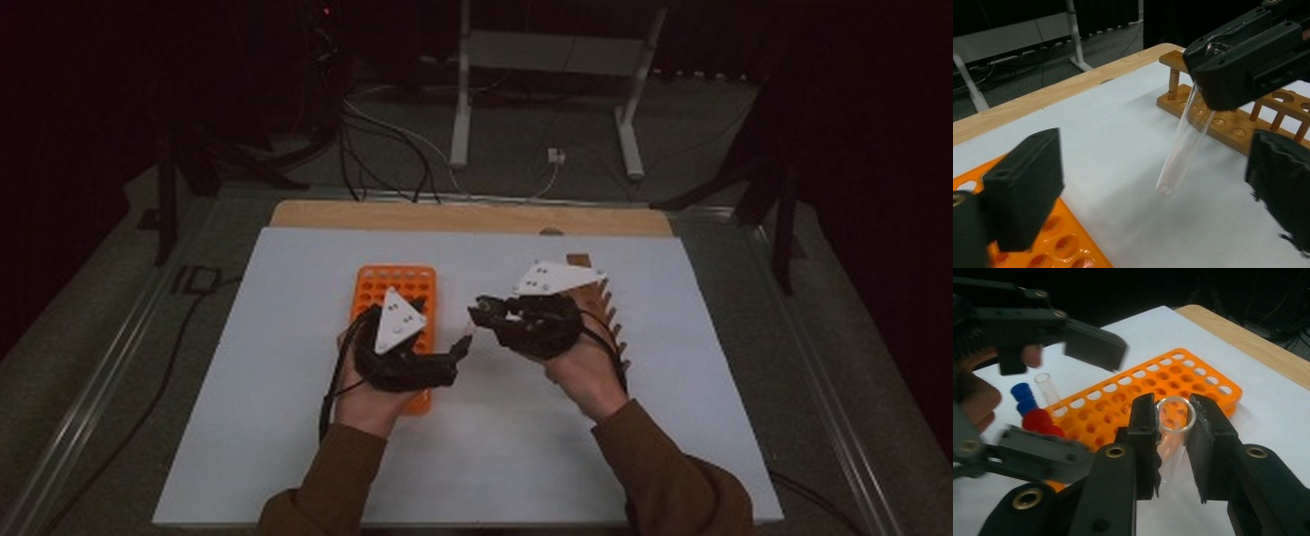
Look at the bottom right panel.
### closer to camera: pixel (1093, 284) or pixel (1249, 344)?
Pixel (1249, 344).

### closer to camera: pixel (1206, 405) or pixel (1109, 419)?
Pixel (1206, 405).

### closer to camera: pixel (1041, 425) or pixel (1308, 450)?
Pixel (1041, 425).

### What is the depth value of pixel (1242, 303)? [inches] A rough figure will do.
Approx. 54 inches.

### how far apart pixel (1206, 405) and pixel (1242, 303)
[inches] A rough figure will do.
Approx. 61 inches.

